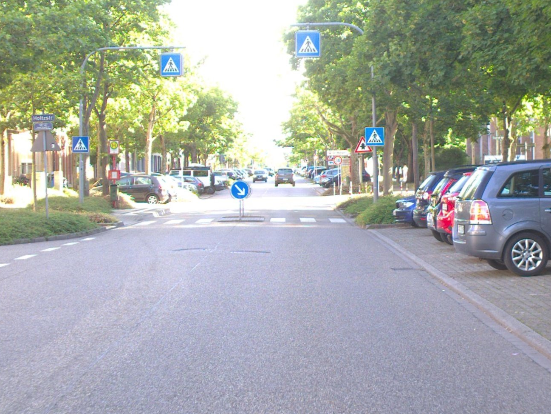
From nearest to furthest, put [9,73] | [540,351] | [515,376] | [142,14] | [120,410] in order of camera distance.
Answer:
[120,410] → [515,376] → [540,351] → [9,73] → [142,14]

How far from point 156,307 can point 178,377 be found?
19.6 feet

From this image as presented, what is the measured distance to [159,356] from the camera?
1241 cm

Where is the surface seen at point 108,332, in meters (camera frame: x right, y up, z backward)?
(-1.65, -1.23, -14.46)

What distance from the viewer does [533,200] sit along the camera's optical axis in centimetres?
2035

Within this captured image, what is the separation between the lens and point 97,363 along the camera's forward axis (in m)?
12.1

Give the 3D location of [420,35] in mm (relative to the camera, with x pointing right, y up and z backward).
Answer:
(3420, 4018, -34175)

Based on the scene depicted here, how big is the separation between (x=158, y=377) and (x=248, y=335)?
3013mm

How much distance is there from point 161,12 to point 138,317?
140 feet

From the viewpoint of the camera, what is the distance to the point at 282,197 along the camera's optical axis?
4762cm

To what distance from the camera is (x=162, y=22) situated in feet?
200

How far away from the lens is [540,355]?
12.6 m

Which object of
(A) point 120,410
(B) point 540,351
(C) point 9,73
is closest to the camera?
(A) point 120,410

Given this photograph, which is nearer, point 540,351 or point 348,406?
point 348,406

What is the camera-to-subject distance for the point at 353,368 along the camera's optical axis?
11745 mm

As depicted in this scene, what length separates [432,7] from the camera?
1387 inches

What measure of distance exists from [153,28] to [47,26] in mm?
21567

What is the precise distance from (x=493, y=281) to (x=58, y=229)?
20.5m

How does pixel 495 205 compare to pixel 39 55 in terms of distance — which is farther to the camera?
pixel 39 55

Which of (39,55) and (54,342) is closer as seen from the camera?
(54,342)

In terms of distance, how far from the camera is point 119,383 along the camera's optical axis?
10868 mm

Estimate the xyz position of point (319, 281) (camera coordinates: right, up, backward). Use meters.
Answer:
(0.62, -1.05, -20.71)

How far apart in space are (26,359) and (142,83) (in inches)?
2169
